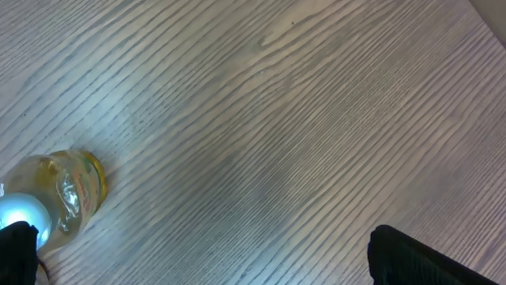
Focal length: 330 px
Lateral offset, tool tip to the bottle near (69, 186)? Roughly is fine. Around 0.10 m left.
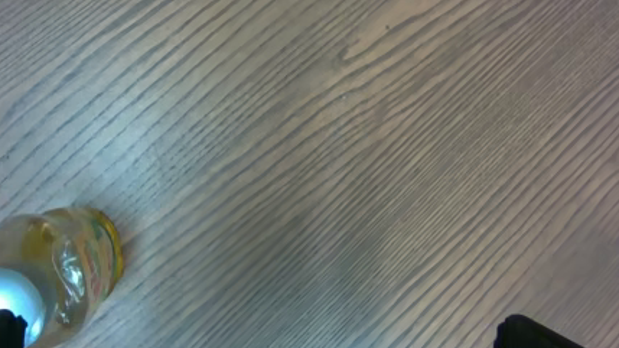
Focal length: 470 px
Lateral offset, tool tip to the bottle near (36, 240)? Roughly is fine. Around 0.11 m left.
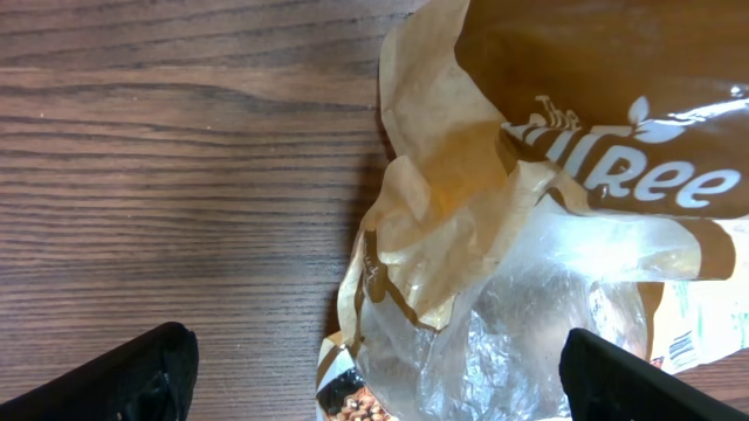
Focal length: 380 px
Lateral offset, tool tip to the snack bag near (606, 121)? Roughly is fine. Around 0.04 m right.
